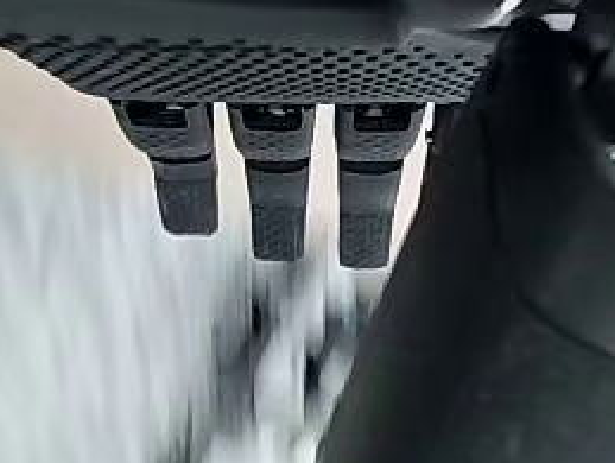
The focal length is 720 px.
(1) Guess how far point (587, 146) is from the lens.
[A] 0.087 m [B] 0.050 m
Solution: [B] 0.050 m
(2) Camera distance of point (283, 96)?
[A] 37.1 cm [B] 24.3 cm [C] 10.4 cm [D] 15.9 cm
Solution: [C] 10.4 cm
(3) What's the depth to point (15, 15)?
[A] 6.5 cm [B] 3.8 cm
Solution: [A] 6.5 cm
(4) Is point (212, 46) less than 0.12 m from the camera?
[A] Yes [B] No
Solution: [A] Yes
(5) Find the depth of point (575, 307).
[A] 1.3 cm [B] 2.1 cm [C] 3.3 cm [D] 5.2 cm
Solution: [D] 5.2 cm
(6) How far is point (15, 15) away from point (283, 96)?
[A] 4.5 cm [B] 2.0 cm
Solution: [A] 4.5 cm
